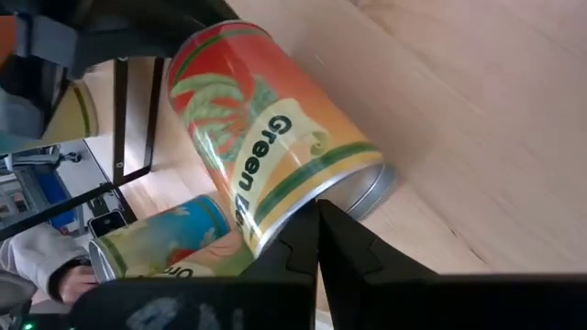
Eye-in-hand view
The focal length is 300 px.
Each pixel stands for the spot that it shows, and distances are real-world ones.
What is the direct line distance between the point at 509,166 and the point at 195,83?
13.1 cm
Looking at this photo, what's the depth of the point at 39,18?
11.7 cm
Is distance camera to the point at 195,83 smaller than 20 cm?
yes
